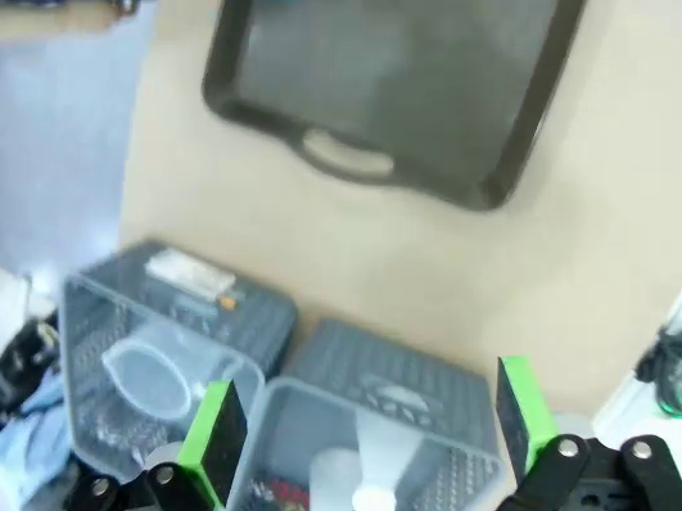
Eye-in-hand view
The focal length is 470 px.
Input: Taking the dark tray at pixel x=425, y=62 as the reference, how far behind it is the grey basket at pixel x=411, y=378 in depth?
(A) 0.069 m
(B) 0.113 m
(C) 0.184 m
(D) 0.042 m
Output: (A)
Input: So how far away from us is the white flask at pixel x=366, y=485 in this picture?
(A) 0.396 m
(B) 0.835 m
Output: (A)
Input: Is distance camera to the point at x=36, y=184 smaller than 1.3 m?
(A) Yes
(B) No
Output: (B)
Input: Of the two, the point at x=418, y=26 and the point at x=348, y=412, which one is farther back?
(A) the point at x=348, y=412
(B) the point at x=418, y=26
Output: (A)
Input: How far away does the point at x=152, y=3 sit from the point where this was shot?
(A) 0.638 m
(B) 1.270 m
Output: (B)
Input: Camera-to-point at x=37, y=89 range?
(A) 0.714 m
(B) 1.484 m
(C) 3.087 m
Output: (B)
